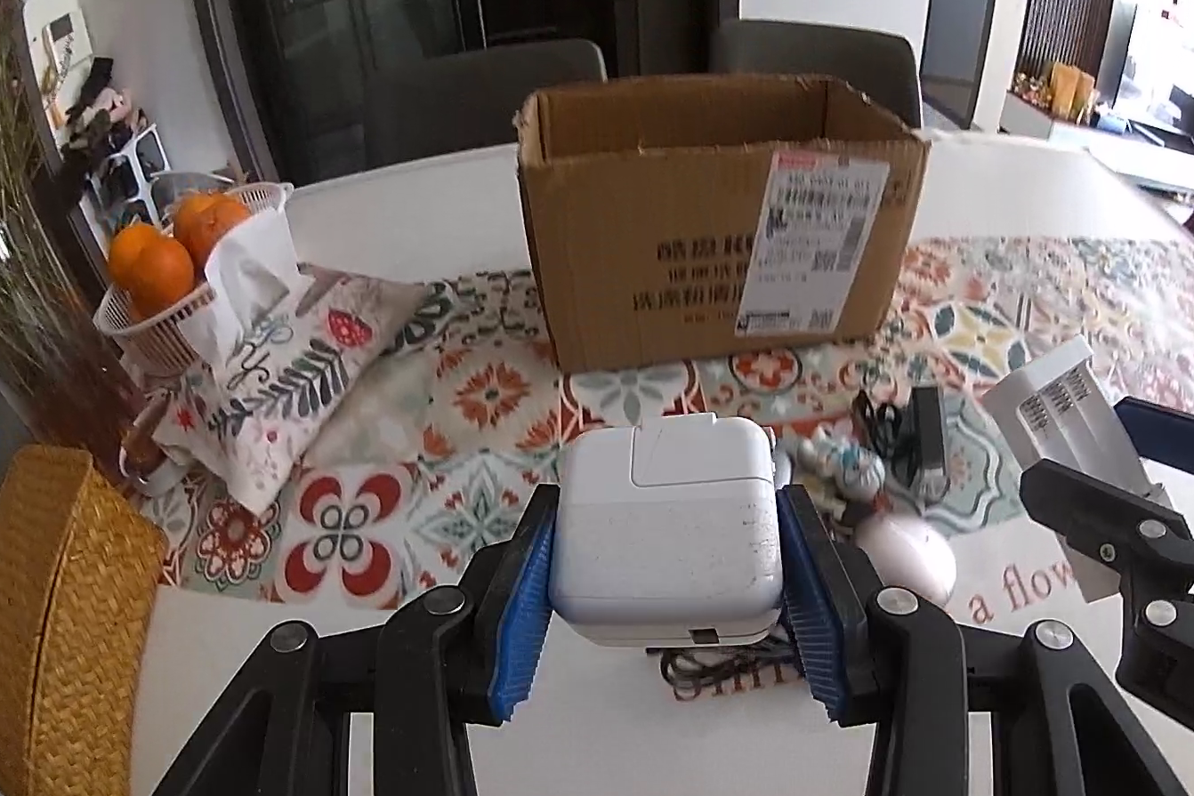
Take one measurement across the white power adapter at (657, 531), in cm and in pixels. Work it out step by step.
Actual span ≈ 4.2 cm
Edges: (555, 531), (778, 531)
Apparent span = 778 − 555 = 223 px
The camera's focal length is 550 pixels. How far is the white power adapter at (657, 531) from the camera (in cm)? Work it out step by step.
Distance = focal length × actual span / apparent span = 550 × 4.2 / 223 = 10.4 cm
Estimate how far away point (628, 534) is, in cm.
9.8
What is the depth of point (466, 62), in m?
0.655
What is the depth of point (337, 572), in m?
0.260
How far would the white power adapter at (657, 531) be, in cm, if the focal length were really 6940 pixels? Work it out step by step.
Distance = focal length × actual span / apparent span = 6940 × 4.2 / 223 = 130.7 cm
